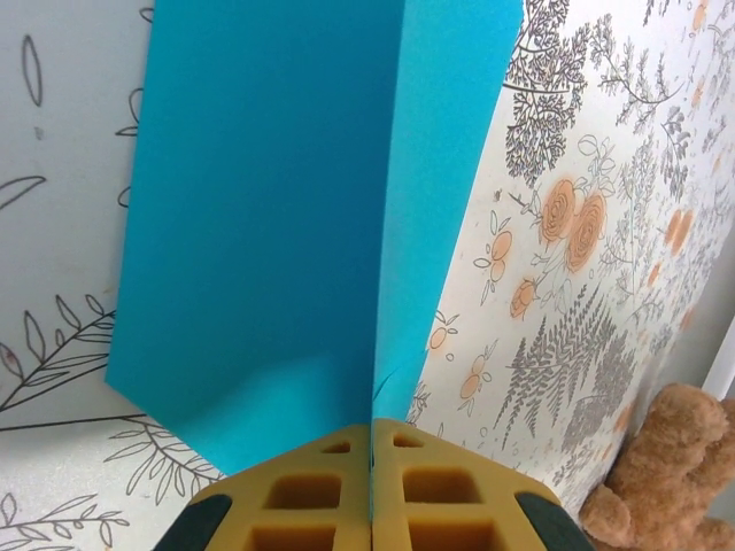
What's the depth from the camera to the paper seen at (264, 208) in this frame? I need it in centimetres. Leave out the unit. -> 8.5
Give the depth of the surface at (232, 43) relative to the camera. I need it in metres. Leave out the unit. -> 0.072
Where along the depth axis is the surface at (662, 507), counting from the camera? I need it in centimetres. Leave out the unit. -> 48.2
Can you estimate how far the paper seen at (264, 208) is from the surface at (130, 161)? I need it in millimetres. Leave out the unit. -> 24
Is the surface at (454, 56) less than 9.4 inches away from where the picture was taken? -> Yes
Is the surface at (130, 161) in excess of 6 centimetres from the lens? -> Yes
